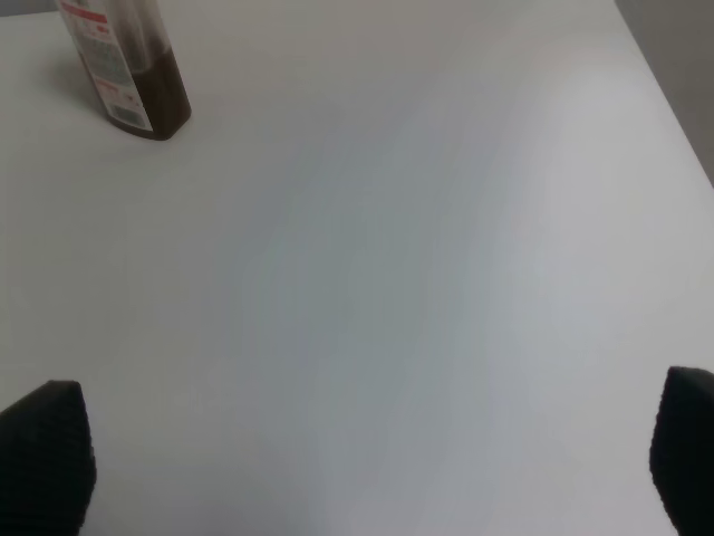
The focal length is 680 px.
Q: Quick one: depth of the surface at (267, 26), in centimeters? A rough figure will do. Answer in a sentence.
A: The distance between the lens and the surface at (267, 26) is 56 cm.
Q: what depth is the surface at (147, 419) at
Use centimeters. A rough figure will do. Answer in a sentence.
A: The surface at (147, 419) is at a depth of 34 cm.
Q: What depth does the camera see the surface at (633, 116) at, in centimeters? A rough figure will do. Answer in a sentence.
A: The surface at (633, 116) appears at a camera distance of 49 cm.
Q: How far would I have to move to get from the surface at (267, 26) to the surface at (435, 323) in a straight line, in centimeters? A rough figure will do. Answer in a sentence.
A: Measured in 3D, the distance from the surface at (267, 26) to the surface at (435, 323) is 32 cm.
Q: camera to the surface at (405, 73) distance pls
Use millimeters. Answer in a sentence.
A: The distance from the camera to the surface at (405, 73) is 524 mm.
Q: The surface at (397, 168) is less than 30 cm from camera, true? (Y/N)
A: N
